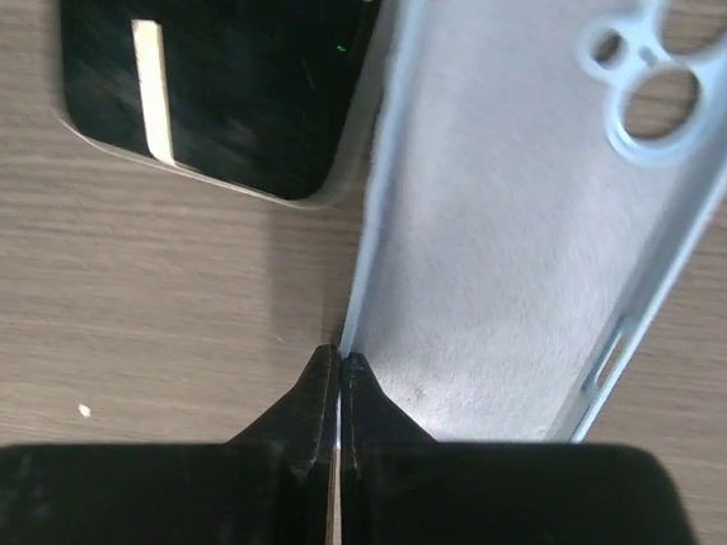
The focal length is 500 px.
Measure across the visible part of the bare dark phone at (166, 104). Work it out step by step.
True size ≈ 8.0 cm
Edge pixels: (52, 104), (378, 104)
Apparent size = 378 - 52 = 326 px
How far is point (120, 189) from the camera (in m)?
0.131
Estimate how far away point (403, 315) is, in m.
0.145
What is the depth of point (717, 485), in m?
0.173
